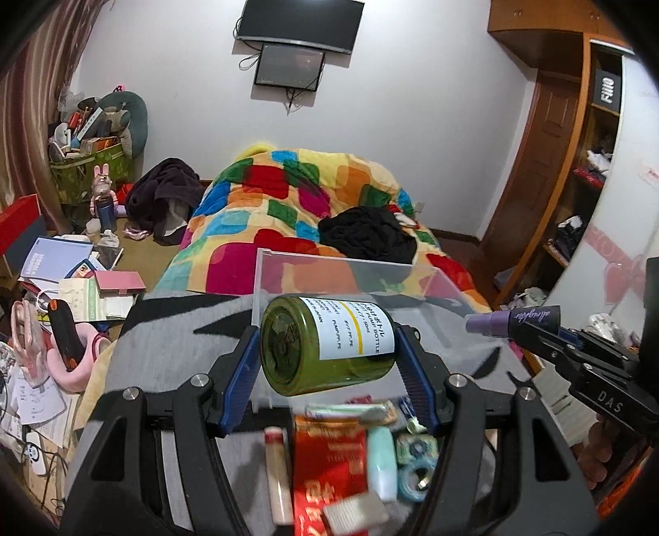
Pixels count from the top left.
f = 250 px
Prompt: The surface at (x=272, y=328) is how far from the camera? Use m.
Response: 0.1 m

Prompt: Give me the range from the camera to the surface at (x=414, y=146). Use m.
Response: 1.7 m

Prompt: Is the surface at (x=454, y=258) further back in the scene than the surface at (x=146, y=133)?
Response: yep

